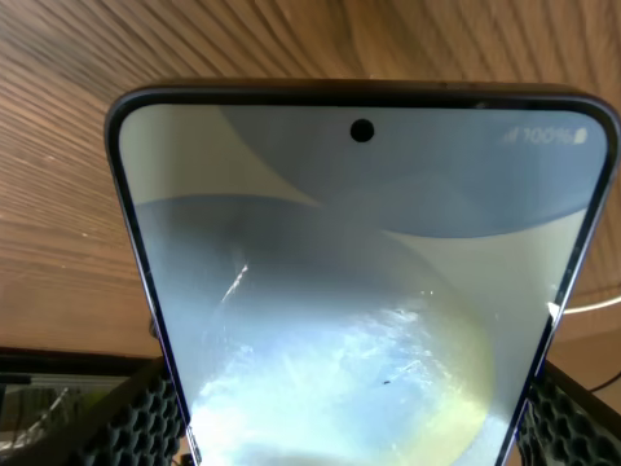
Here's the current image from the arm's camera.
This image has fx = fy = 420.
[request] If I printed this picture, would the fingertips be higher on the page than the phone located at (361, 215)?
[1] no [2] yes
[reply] [1]
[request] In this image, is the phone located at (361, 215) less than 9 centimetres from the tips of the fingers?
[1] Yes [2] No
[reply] [1]
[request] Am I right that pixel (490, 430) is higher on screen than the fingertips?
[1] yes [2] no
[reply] [2]
